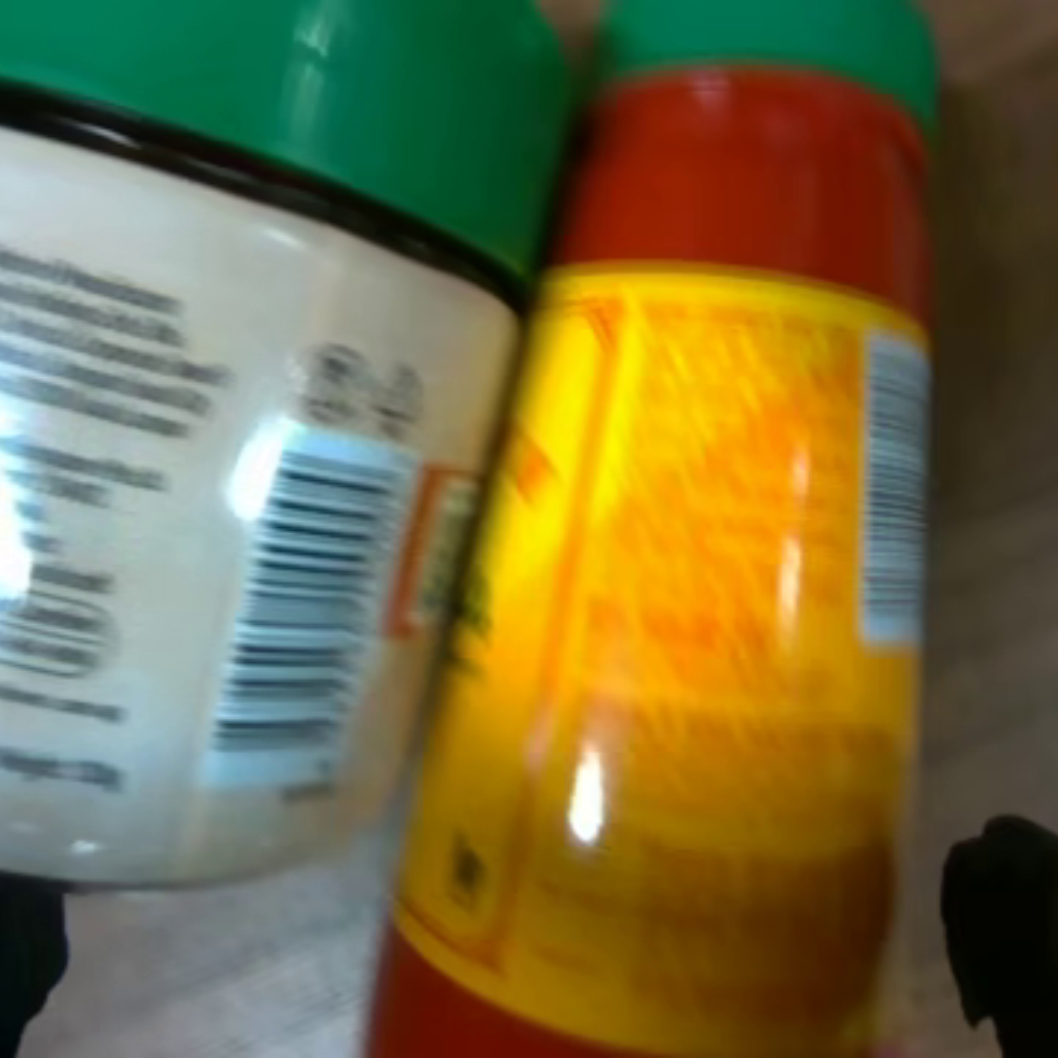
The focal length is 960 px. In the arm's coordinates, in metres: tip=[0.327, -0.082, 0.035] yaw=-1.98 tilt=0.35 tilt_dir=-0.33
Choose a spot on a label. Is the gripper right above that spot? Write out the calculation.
Label: at (650, 880)
Where the gripper would land: (509, 868)
Gap right in the image: about 0.013 m
Gap up in the image: about 0.003 m
Image right, in the arm's axes = (cos(yaw), sin(yaw)) = (cos(-1.98), sin(-1.98)) = (-0.398, -0.917)
Image up, in the arm's axes = (-sin(yaw), cos(yaw)) = (0.917, -0.398)
Move = gap right * image right + gap up * image up = 0.013 * (-0.398, -0.917) + 0.003 * (0.917, -0.398) = (-0.002, -0.013) m
Target = tip + move = (0.327, -0.082) + (-0.002, -0.013) = (0.325, -0.095) m
Distance to move = sqrt((-0.002)^2 + (-0.013)^2) = 0.013 m
Lined up (within 0.02 m)? 0.013 < 0.02, so yes
